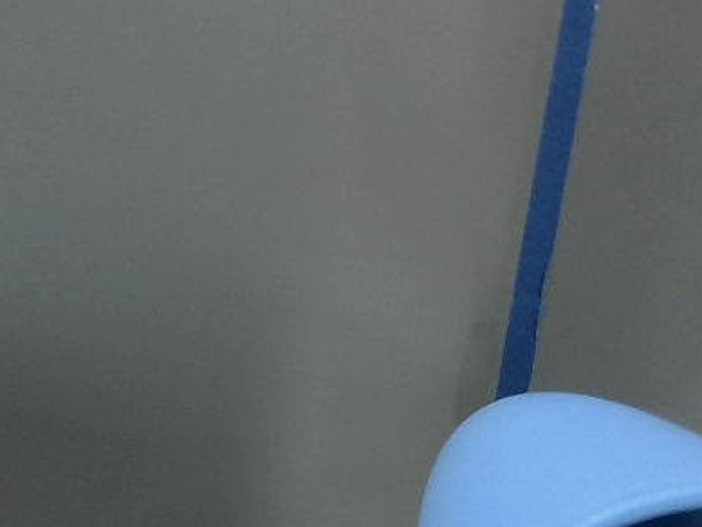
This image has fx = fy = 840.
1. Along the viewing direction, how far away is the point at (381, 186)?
23.3 centimetres
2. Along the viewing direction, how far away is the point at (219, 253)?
22.8 centimetres
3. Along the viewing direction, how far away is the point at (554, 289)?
24.1 centimetres
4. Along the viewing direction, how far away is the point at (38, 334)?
22.3 centimetres
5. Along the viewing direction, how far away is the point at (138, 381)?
22.7 centimetres
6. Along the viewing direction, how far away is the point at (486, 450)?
16.6 centimetres
